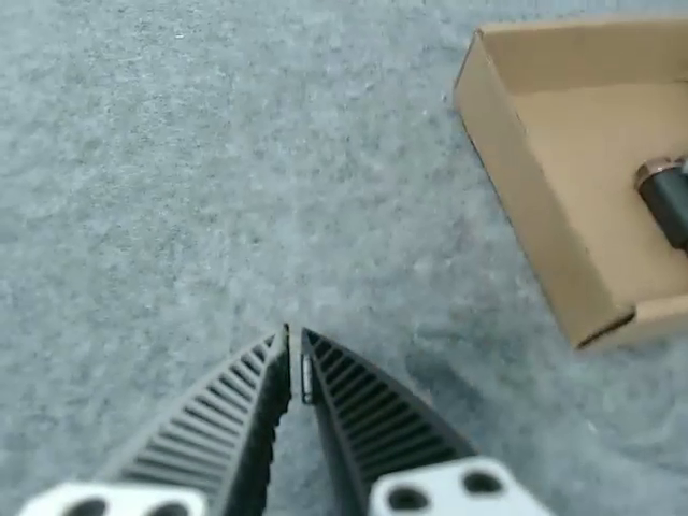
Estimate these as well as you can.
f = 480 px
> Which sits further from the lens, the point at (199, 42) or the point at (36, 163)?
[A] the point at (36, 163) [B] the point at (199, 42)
B
